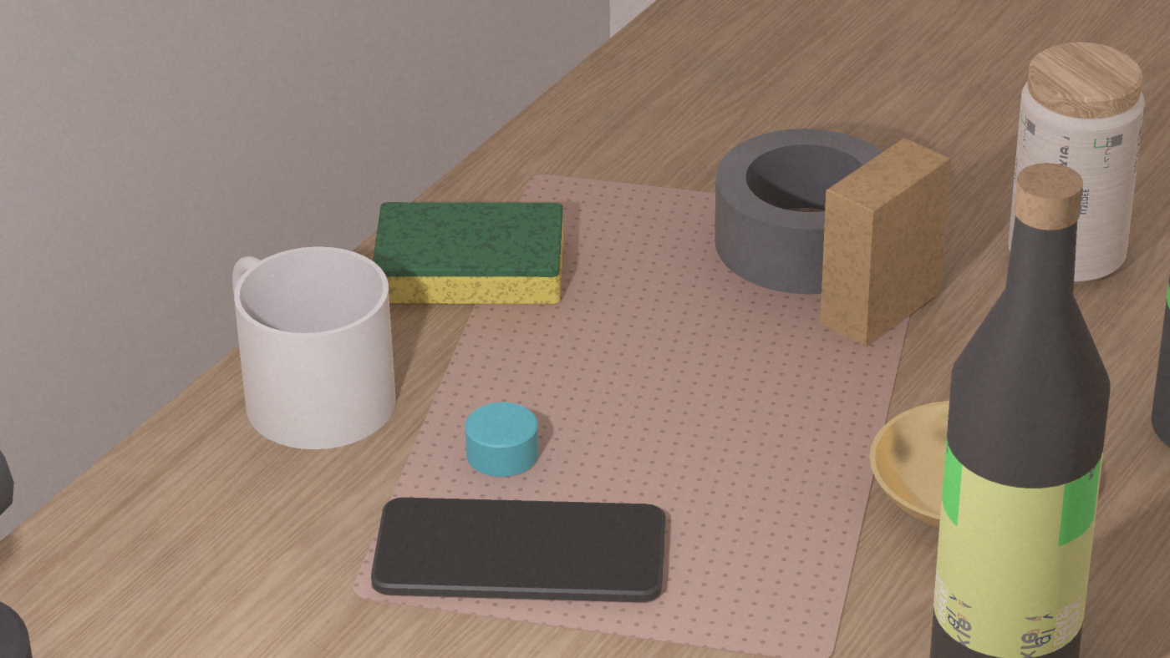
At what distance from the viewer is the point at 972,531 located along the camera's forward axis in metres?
1.410

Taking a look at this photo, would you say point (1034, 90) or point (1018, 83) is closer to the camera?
point (1034, 90)

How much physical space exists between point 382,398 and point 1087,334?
0.461 metres

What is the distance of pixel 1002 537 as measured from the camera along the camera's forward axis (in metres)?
1.401

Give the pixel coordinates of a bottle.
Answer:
(1024,449)

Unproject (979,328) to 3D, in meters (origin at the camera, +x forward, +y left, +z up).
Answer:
(1.378, -0.188, 0.000)

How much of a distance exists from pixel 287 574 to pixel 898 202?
0.418 metres

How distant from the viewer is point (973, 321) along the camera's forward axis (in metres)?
1.742

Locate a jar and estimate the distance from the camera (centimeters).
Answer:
(1088, 138), 170.3 centimeters

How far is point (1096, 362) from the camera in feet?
4.499

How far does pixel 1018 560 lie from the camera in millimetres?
1407

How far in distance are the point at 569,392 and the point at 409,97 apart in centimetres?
61.4

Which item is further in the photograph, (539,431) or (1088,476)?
(539,431)

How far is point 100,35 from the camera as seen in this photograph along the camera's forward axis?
189.4 centimetres

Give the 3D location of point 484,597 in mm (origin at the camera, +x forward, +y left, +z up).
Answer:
(1544, 54, -144)

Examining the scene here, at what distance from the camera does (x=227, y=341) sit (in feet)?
7.014

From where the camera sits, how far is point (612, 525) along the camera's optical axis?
5.183 feet

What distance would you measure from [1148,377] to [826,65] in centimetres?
39.3

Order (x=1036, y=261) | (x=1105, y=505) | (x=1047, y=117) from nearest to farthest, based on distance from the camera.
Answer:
(x=1036, y=261) < (x=1105, y=505) < (x=1047, y=117)
